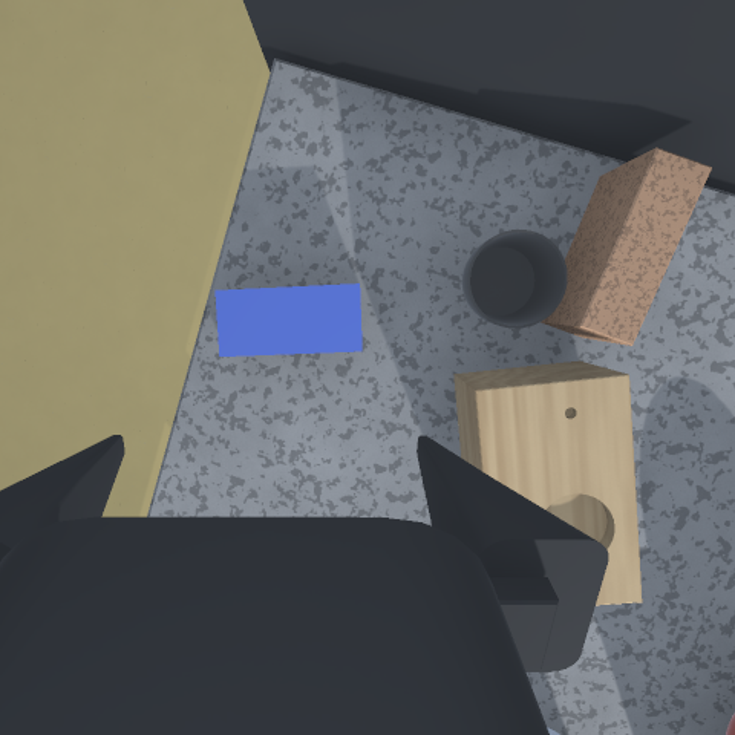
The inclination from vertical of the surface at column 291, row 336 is 90 deg.
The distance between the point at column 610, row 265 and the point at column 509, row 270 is 0.061 metres.
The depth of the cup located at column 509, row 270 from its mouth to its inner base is 0.032 metres.
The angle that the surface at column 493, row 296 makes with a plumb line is 90 deg.
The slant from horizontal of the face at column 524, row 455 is 0 deg.
